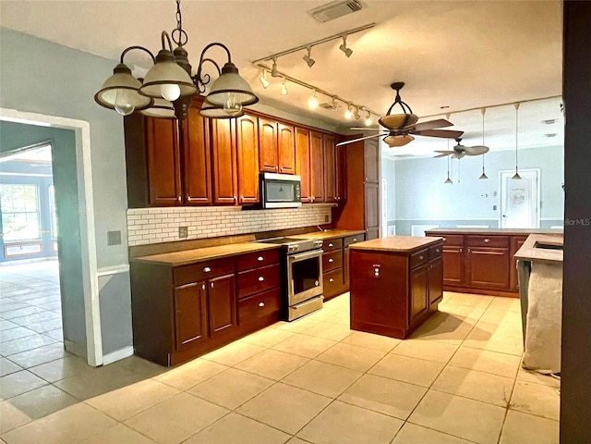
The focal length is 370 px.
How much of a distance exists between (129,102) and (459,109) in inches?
188

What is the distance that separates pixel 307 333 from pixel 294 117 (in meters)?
3.08

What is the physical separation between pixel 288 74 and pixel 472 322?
334 cm

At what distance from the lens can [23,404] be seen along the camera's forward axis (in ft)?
8.46

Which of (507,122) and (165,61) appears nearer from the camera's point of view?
(165,61)

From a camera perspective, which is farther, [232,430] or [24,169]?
[24,169]

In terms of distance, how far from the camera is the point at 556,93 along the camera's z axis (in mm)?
4516

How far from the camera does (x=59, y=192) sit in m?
3.49

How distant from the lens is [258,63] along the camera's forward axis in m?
3.36

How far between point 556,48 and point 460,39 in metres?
0.96

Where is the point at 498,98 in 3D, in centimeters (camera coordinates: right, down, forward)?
(261, -159, 470)

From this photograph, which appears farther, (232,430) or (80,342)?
(80,342)

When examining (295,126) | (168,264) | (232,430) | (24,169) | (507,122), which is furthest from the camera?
(24,169)

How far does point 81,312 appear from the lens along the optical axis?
336 cm

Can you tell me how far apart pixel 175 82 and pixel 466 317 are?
159 inches

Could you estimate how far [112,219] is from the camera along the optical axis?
325 centimetres

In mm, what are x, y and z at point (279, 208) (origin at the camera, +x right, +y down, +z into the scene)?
(-216, -179, 4883)

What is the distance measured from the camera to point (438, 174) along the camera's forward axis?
9891 millimetres

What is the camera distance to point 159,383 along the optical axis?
284 cm

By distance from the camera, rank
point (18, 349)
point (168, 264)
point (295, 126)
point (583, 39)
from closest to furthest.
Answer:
1. point (583, 39)
2. point (168, 264)
3. point (18, 349)
4. point (295, 126)

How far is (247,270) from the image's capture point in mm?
3771

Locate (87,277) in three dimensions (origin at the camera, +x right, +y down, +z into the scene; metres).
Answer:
(-1.78, 0.48, 3.12)

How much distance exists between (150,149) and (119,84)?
64.2 inches
